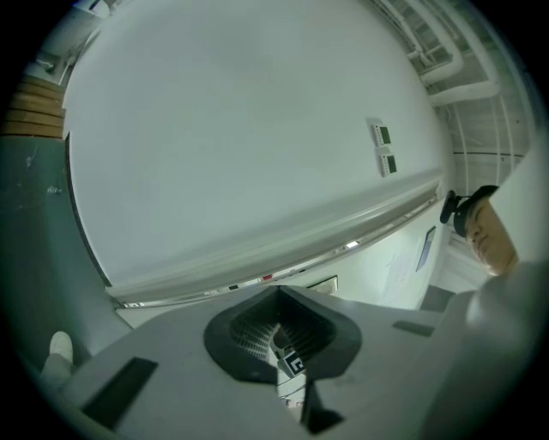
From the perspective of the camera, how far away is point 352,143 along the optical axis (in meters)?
0.343

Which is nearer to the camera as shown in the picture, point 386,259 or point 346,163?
point 346,163

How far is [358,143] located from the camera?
13.60 inches

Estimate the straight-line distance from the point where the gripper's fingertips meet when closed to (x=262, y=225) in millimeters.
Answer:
260

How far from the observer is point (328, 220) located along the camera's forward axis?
37.6 centimetres

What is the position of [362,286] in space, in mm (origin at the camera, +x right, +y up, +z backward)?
(371, -276, -456)

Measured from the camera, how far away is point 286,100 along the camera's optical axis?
0.952ft

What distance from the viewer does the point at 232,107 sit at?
0.907 feet

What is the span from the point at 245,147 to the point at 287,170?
12.8 cm

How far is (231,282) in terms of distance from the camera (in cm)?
36.6

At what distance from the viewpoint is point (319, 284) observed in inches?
14.81

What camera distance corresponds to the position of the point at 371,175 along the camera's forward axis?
376 millimetres

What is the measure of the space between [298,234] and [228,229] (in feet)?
0.653

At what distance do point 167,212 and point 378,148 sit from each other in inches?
28.86

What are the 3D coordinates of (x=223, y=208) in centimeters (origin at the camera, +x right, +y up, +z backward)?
(-14.1, 3.7, -33.9)

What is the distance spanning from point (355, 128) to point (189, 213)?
584mm

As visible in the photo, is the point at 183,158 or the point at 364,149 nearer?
the point at 183,158

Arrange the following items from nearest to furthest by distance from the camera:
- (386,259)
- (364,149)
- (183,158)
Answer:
(183,158) → (364,149) → (386,259)

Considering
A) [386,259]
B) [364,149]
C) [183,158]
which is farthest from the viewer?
[386,259]

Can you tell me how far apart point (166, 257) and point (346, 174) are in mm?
639

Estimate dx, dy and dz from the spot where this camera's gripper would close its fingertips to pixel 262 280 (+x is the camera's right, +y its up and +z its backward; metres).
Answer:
(-0.044, -0.120, -0.252)

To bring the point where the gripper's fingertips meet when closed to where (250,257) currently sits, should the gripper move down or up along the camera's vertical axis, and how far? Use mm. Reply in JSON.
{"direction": "down", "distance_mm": 50}

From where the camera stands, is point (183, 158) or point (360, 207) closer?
point (183, 158)

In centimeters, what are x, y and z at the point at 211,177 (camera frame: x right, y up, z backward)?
(-16.9, 11.8, -31.5)

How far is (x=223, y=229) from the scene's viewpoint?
1.154 feet

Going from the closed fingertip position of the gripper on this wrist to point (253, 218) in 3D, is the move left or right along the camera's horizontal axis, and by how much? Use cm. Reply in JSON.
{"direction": "left", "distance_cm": 6.8}

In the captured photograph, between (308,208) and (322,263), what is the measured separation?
17.0 centimetres
